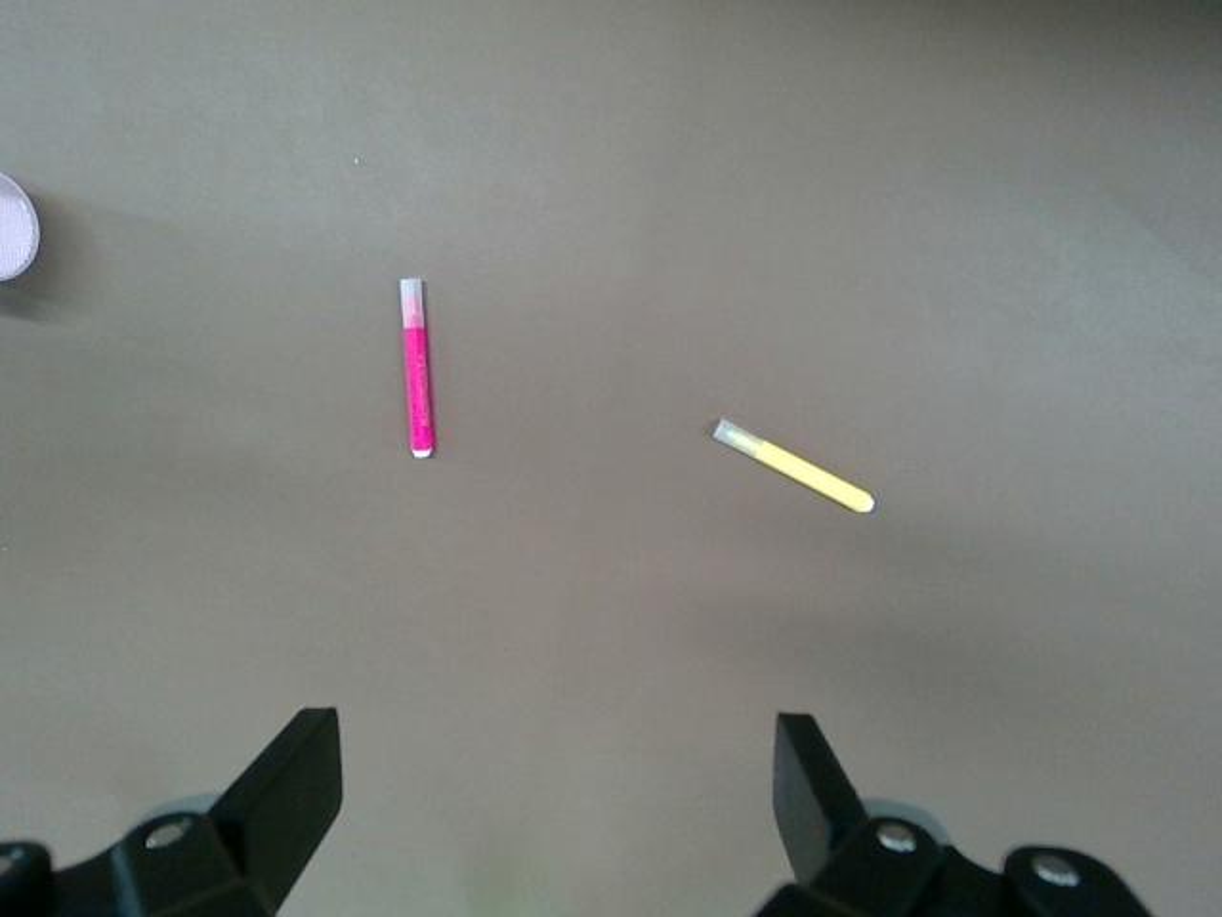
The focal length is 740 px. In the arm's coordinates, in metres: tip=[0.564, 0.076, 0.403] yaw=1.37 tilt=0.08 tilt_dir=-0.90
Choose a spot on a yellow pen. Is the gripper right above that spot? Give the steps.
Yellow pen: at (736, 438)
Spot straight below the gripper: (624, 444)
Offset right in the picture: about 0.083 m
Offset up in the picture: about 0.005 m
Picture right, in the arm's axes = (cos(yaw), sin(yaw)) = (cos(1.37), sin(1.37)) = (0.199, 0.980)
Picture up, in the arm's axes = (-sin(yaw), cos(yaw)) = (-0.980, 0.199)
Move = offset right * picture right + offset up * picture up = 0.083 * (0.199, 0.980) + 0.005 * (-0.980, 0.199) = (0.012, 0.082) m
New position = tip + move = (0.564, 0.076) + (0.012, 0.082) = (0.576, 0.158) m
Length of the move = sqrt(0.012^2 + 0.082^2) = 0.083 m
Lined up (within 0.02 m)? 0.083 >= 0.02, so no
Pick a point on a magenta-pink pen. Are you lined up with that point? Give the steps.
Magenta-pink pen: at (409, 287)
Spot straight below the gripper: (624, 444)
Offset right in the picture: about -0.156 m
Offset up in the picture: about 0.118 m
Picture right, in the arm's axes = (cos(yaw), sin(yaw)) = (cos(1.37), sin(1.37)) = (0.199, 0.980)
Picture up, in the arm's axes = (-sin(yaw), cos(yaw)) = (-0.980, 0.199)
Move = offset right * picture right + offset up * picture up = -0.156 * (0.199, 0.980) + 0.118 * (-0.980, 0.199) = (-0.147, -0.129) m
New position = tip + move = (0.564, 0.076) + (-0.147, -0.129) = (0.417, -0.053) m
Length of the move = sqrt((-0.147)^2 + (-0.129)^2) = 0.196 m
Lined up (within 0.02 m)? 0.196 >= 0.02, so no
